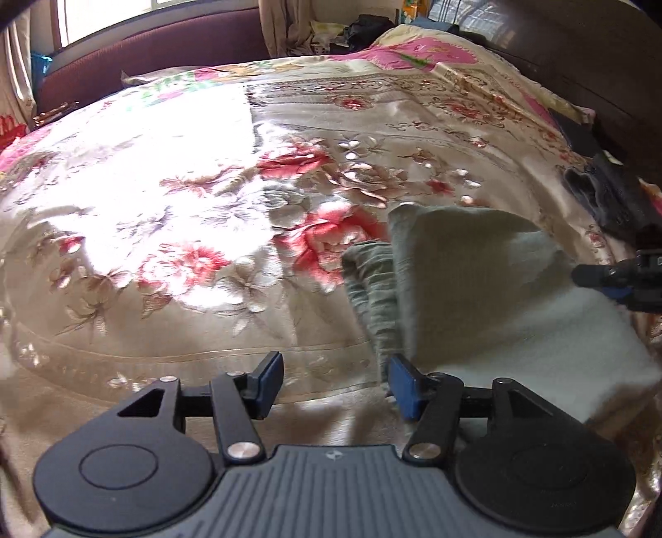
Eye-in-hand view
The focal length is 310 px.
Where in the image do you see a floral bedspread, and how far from the camera (in centimeters)? (Use "absent" if it's out of view.)

(186,232), 25 cm

what is distance between point (97,170) and point (474,147)
(Unit: centimeters) Just the number.

61

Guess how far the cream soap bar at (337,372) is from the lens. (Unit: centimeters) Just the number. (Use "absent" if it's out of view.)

absent

